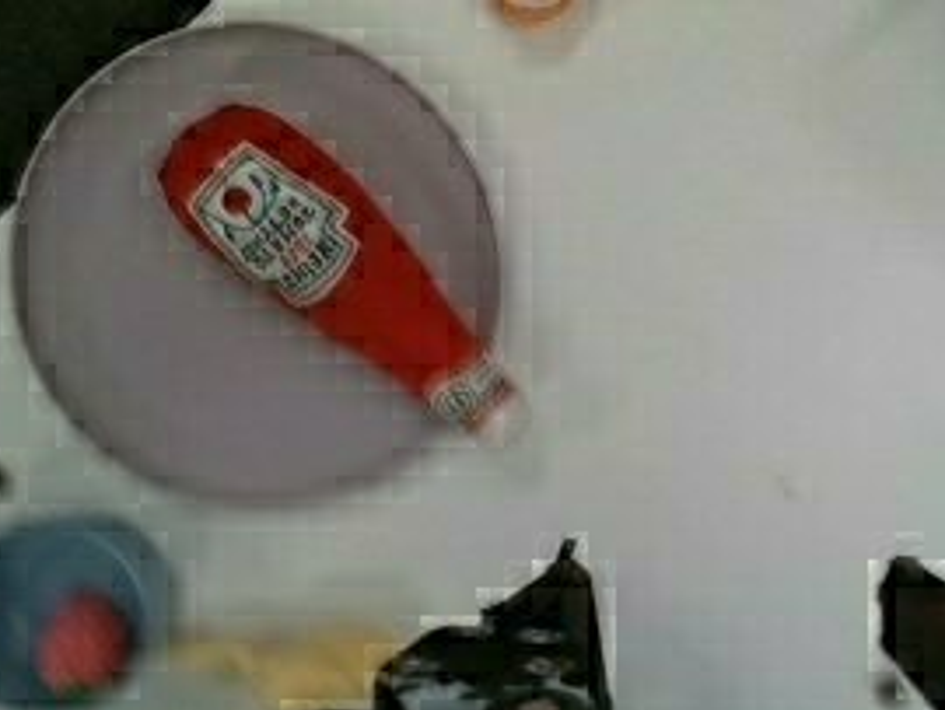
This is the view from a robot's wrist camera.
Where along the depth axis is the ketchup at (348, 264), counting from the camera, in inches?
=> 21.0 inches
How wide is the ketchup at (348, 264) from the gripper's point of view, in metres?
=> 0.064 metres
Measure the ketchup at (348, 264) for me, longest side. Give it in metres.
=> 0.218 metres
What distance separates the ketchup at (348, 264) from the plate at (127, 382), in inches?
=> 5.4 inches
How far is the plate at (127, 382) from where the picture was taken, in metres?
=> 0.562 metres
